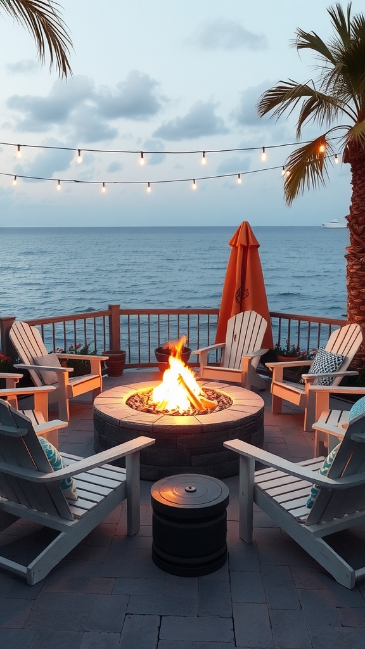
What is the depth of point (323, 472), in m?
2.406
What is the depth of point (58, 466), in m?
2.406
